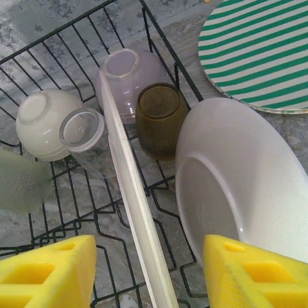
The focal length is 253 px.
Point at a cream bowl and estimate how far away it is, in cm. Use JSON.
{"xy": [47, 122], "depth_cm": 34.6}
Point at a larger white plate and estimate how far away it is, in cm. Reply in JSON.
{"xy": [258, 186], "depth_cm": 15.1}
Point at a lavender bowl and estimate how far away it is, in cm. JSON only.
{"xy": [130, 73], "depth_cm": 32.1}
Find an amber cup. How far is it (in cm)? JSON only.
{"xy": [158, 118], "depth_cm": 26.7}
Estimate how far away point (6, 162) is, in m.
0.30
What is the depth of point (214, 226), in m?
0.20
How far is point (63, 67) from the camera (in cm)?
50.5
